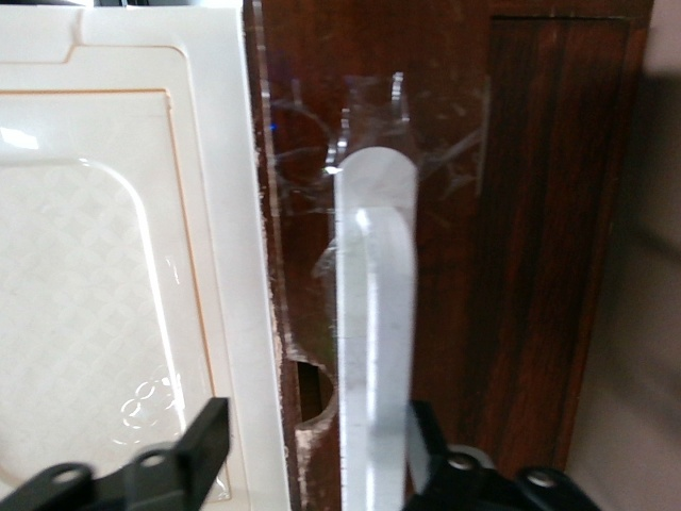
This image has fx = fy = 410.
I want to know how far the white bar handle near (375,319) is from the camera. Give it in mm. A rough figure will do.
134 mm

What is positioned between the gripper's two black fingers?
A white bar handle

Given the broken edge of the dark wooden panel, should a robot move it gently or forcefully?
Gently

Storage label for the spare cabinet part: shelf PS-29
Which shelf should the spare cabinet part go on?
The spare cabinet part should go on shelf PS-29.

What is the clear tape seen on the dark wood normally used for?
Sticking

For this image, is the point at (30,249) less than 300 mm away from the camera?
Yes

